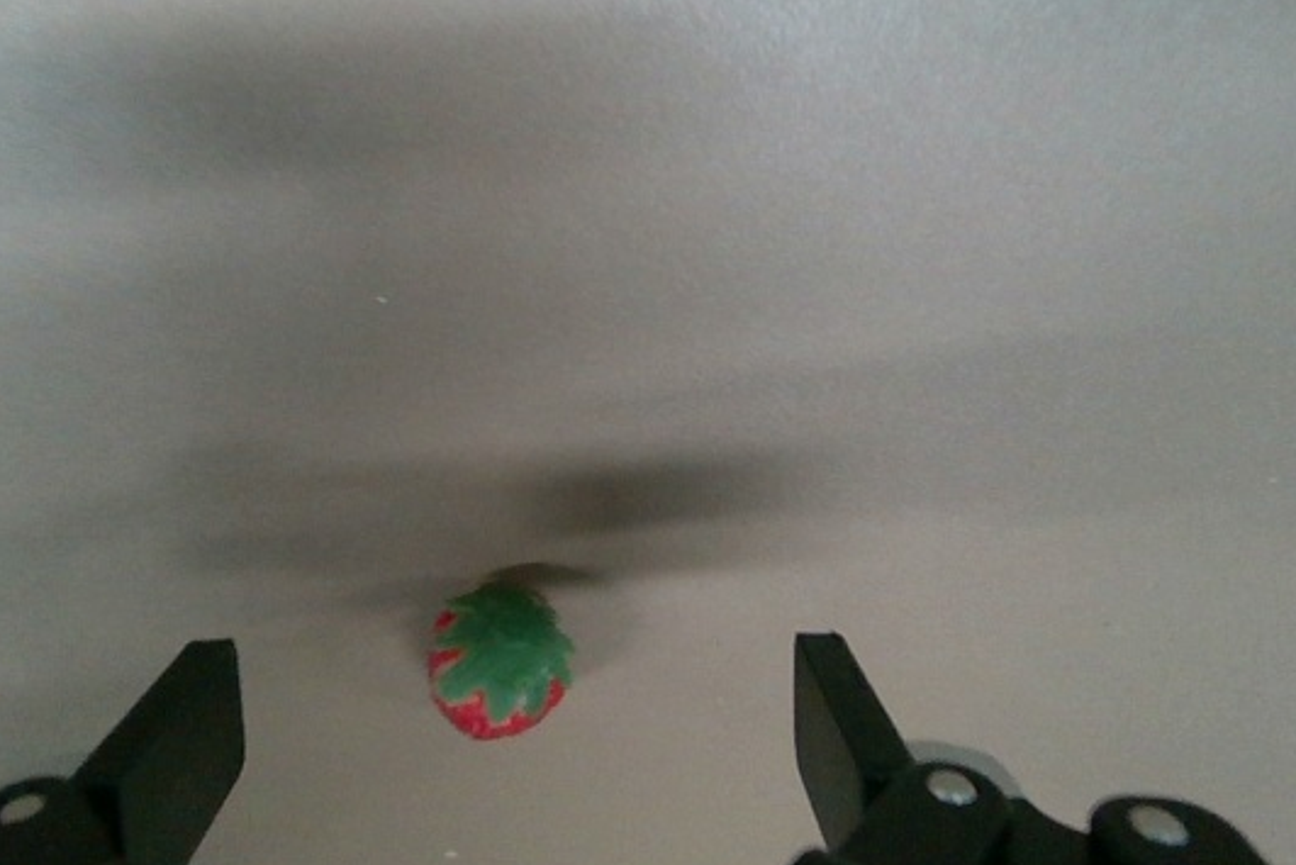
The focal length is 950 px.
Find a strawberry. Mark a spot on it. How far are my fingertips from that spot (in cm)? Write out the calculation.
Where the fingertips would meet: at (519, 654), depth ~ 16.4 cm
Strawberry: at (503, 649), depth ~ 19.3 cm
Forward = object depth - fingertip depth = 19.3 - 16.4 = 2.9 cm
Right of the fingertips ~ -0.5 cm
Down from the fingertips ~ 1.0 cm
Distance = sqrt(forward**2 + right**2 + down**2) = sqrt(2.9**2 + (-0.5)**2 + 1.0**2) = 3.1 cm
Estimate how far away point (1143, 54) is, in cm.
17.5
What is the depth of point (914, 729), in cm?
22.5
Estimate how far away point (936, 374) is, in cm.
19.6
